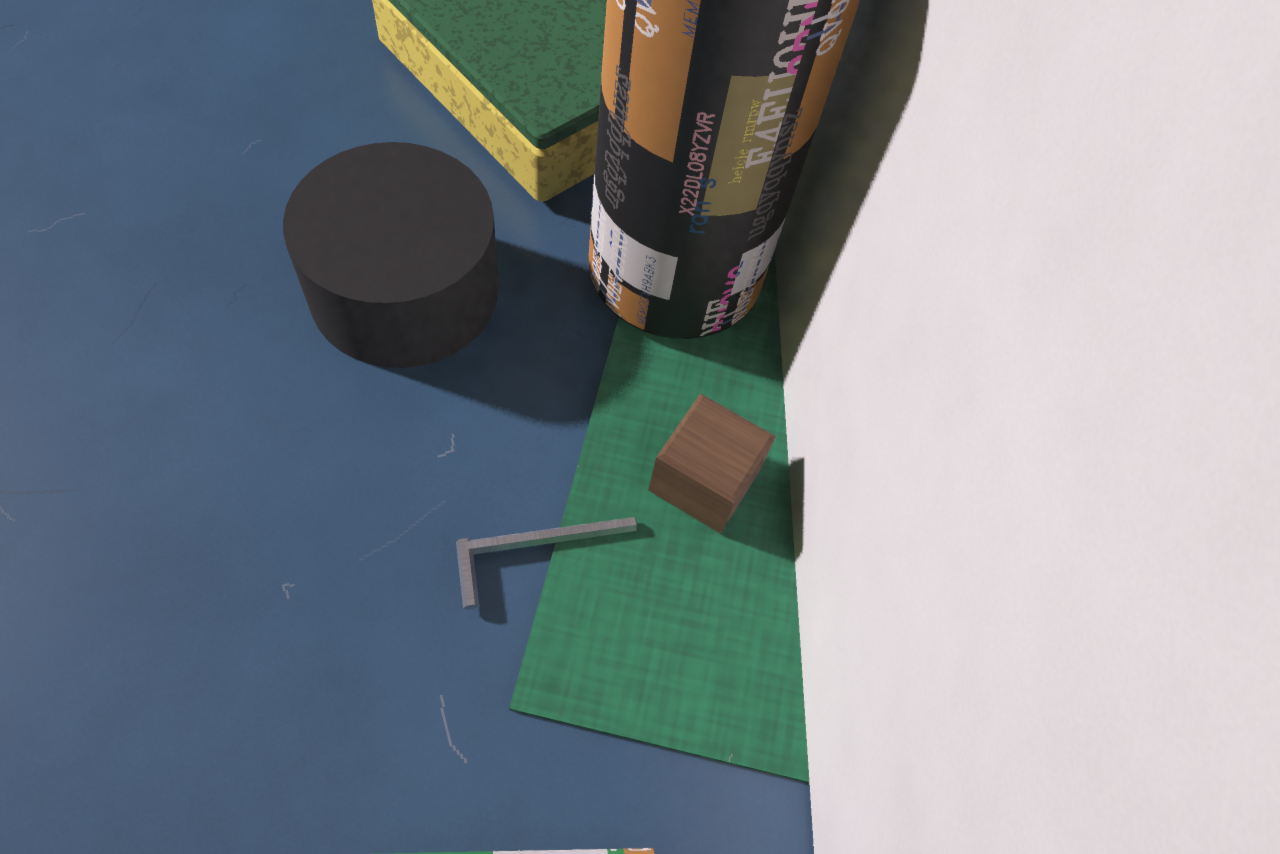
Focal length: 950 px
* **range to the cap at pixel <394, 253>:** 248mm
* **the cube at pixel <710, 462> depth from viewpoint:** 236mm
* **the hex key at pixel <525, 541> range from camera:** 242mm
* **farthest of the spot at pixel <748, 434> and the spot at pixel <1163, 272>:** the spot at pixel <748, 434>
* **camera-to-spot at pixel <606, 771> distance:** 222mm
